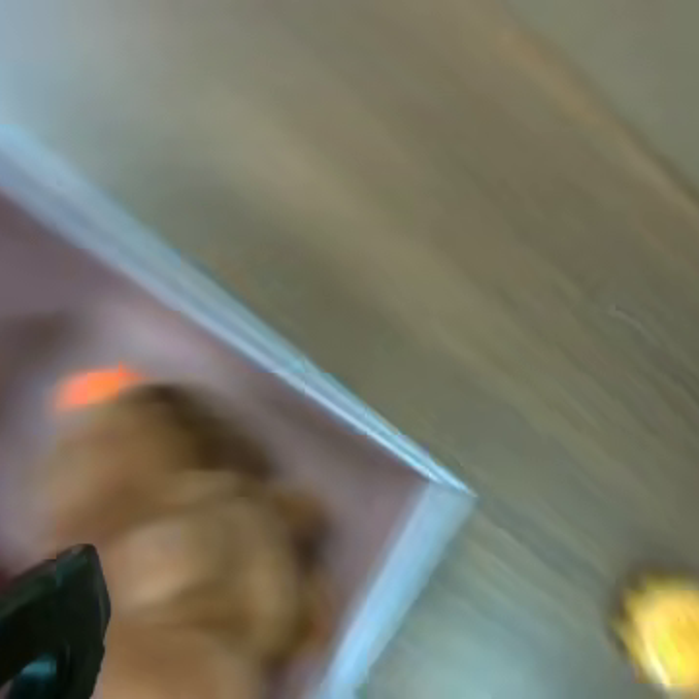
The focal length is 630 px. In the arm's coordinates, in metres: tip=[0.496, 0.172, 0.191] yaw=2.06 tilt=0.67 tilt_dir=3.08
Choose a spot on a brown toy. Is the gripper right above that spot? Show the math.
Brown toy: at (202, 532)
Going straight down, the gripper lands at: (250, 479)
Gap right in the image ≈ -0.024 m
Gap up in the image ≈ -0.010 m
Image right, in the arm's axes = (cos(yaw), sin(yaw)) = (cos(2.06), sin(2.06)) = (-0.470, 0.883)
Image up, in the arm's axes = (-sin(yaw), cos(yaw)) = (-0.883, -0.470)
Move = gap right × image right + gap up × image up = -0.024 × (-0.470, 0.883) + (-0.010) × (-0.883, -0.470) = (0.020, -0.016) m
New position = tip + move = (0.496, 0.172) + (0.020, -0.016) = (0.516, 0.156) m
Distance to move = √(0.020² + (-0.016)²) = 0.026 m
Lined up (within 0.02 m)? 0.026 ≥ 0.02, so no
